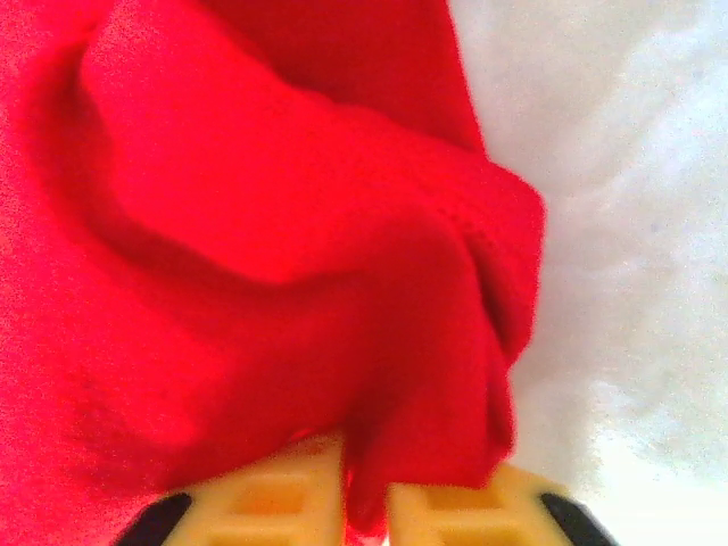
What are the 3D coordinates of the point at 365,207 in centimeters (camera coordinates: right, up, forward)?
(0.0, 1.2, 7.7)

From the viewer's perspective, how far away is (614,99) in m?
0.074

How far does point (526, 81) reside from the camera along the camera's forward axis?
0.253ft

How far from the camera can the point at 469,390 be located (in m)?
0.074

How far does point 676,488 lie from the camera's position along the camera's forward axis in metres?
0.085

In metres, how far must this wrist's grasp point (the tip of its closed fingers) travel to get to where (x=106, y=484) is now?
0.056

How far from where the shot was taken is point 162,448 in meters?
0.089

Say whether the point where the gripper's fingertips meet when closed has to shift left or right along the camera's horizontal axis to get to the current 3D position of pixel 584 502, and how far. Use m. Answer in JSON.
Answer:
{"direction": "right", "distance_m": 0.044}

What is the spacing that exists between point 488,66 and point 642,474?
8.2 centimetres

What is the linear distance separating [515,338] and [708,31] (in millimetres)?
57

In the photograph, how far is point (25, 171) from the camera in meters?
0.084

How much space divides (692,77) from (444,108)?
0.130ft

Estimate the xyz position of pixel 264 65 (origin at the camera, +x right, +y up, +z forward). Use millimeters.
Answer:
(-18, 38, 79)

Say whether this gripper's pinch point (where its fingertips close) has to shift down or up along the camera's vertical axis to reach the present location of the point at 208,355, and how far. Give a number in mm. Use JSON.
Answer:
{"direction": "up", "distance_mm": 21}

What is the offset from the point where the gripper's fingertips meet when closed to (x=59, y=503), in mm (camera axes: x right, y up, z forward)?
(-67, -14, 3)

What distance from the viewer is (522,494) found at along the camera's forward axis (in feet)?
0.208

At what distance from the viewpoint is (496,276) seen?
0.077 meters

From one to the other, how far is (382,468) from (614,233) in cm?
5.7

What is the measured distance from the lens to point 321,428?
0.277 ft

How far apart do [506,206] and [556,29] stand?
0.031 metres

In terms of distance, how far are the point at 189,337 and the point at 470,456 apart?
0.180 ft

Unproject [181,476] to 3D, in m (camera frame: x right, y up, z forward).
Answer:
(-0.037, -0.040, 0.089)
